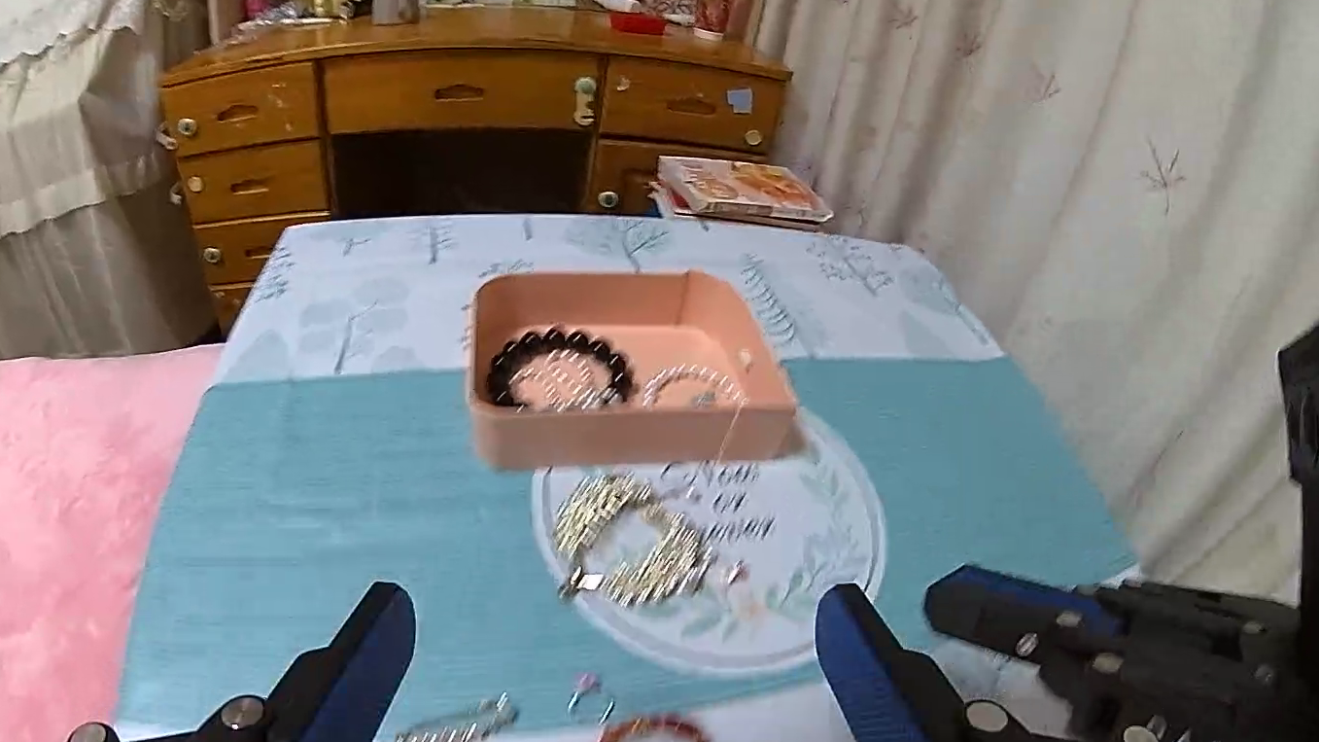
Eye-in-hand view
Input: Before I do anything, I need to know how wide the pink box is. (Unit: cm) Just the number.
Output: 18.4
